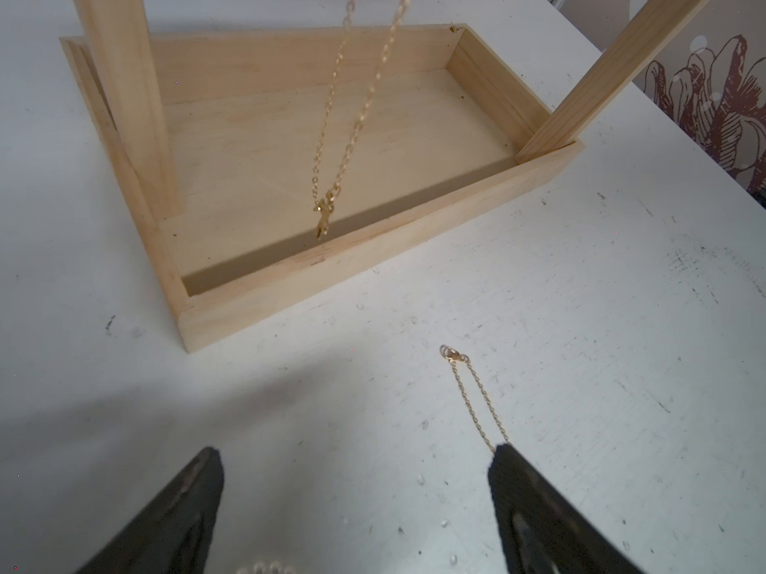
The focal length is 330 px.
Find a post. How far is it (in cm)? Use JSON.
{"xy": [684, 5], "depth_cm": 17.9}
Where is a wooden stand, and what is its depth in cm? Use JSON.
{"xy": [207, 105], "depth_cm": 20.6}
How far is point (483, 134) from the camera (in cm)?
28.8
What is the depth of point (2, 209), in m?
0.15
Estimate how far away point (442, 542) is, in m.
0.14
